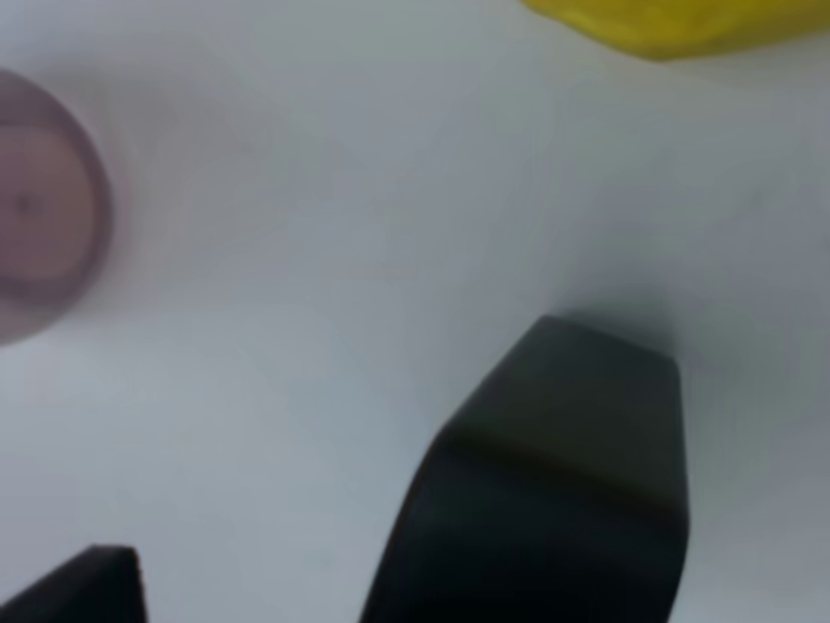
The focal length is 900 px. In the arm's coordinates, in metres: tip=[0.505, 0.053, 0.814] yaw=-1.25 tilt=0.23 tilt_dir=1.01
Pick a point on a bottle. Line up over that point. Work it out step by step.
Bottle: pixel (542, 504)
Spot straight below the gripper: (514, 593)
Gap right in the image ≈ 0.004 m
Gap up in the image ≈ 0.015 m
Image right, in the arm's axes = (cos(yaw), sin(yaw)) = (cos(-1.25), sin(-1.25)) = (0.315, -0.949)
Image up, in the arm's axes = (-sin(yaw), cos(yaw)) = (0.949, 0.315)
Move = gap right × image right + gap up × image up = 0.004 × (0.315, -0.949) + 0.015 × (0.949, 0.315) = (0.015, 0.001) m
New position = tip + move = (0.505, 0.053) + (0.015, 0.001) = (0.520, 0.054) m
Distance to move = √(0.015² + 0.001²) = 0.015 m
Lined up already (within 0.02 m)? 0.015 < 0.02, so yes
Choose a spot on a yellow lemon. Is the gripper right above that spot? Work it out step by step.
Yellow lemon: pixel (707, 15)
Spot straight below the gripper: (514, 593)
Gap right in the image ≈ 0.025 m
Gap up in the image ≈ 0.077 m
Image right, in the arm's axes = (cos(yaw), sin(yaw)) = (cos(-1.25), sin(-1.25)) = (0.315, -0.949)
Image up, in the arm's axes = (-sin(yaw), cos(yaw)) = (0.949, 0.315)
Move = gap right × image right + gap up × image up = 0.025 × (0.315, -0.949) + 0.077 × (0.949, 0.315) = (0.081, 0.001) m
New position = tip + move = (0.505, 0.053) + (0.081, 0.001) = (0.586, 0.054) m
Distance to move = √(0.081² + 0.001²) = 0.081 m
Lined up (within 0.02 m)? 0.081 ≥ 0.02, so no
